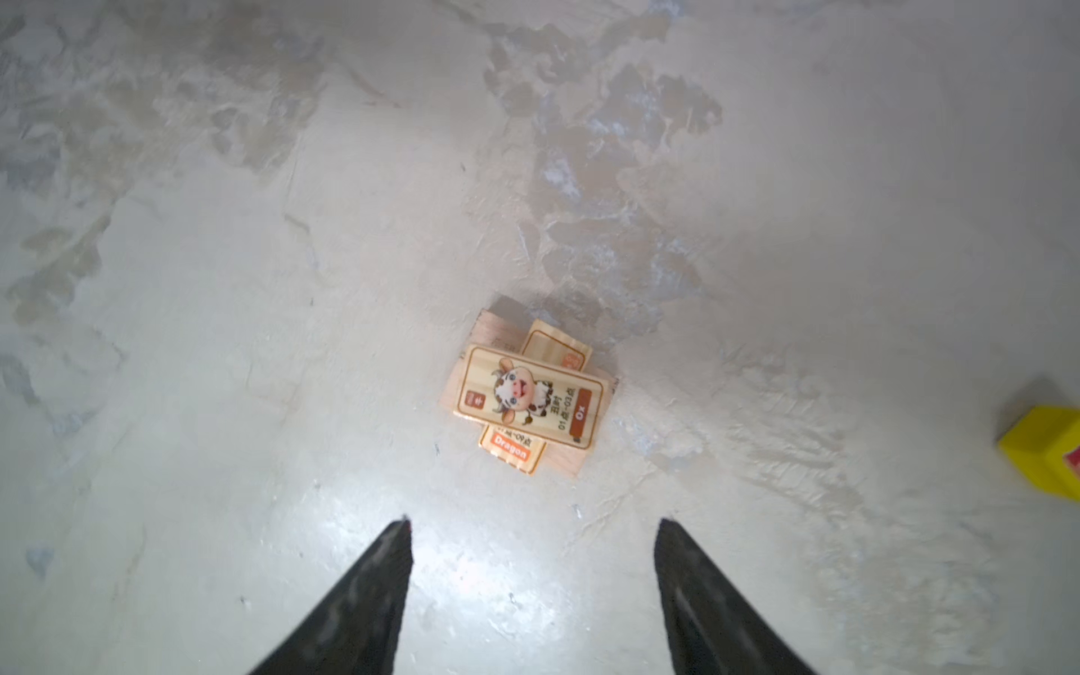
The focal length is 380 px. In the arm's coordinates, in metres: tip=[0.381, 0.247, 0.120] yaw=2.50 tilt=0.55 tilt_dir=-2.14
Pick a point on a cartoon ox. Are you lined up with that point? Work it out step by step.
Cartoon ox: pixel (519, 392)
Where the gripper would land: (537, 469)
Offset right in the image: about -0.006 m
Offset up in the image: about 0.033 m
Image right, in the arm's axes = (cos(yaw), sin(yaw)) = (cos(2.50), sin(2.50)) = (-0.801, 0.598)
Image up, in the arm's axes = (-sin(yaw), cos(yaw)) = (-0.598, -0.801)
Move = offset right * image right + offset up * image up = -0.006 * (-0.801, 0.598) + 0.033 * (-0.598, -0.801) = (-0.015, -0.030) m
New position = tip + move = (0.381, 0.247) + (-0.015, -0.030) = (0.366, 0.217) m
Length of the move = sqrt((-0.015)^2 + (-0.030)^2) = 0.034 m
Lined up (within 0.02 m)? 0.034 >= 0.02, so no
